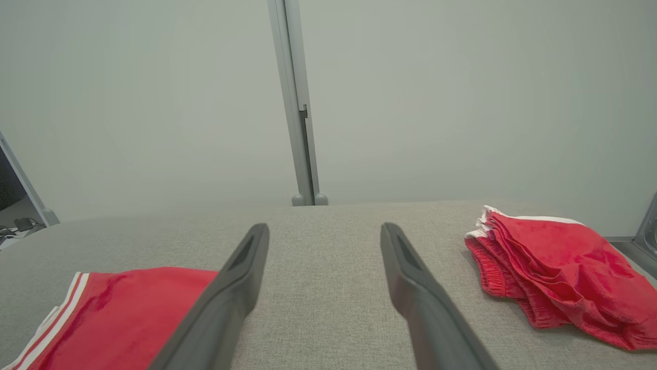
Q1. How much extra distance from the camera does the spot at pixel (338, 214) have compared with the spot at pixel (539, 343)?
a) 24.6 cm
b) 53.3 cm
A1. a)

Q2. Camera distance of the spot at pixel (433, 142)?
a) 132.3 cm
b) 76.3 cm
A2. b)

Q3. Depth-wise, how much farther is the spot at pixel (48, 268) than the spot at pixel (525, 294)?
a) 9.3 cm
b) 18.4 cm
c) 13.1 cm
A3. c)

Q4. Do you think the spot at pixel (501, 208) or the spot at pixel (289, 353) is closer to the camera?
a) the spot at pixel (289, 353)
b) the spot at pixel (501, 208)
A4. a)

